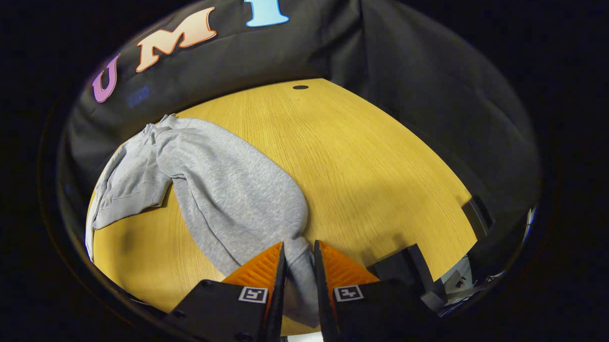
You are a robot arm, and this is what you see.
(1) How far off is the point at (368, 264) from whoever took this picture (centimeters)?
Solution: 13.0
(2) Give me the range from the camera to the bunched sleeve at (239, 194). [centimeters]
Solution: 19.0
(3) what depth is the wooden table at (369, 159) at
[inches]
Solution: 9.4
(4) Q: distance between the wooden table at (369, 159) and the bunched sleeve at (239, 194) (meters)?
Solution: 0.197
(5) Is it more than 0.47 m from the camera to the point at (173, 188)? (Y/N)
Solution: N.
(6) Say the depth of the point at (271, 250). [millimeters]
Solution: 121
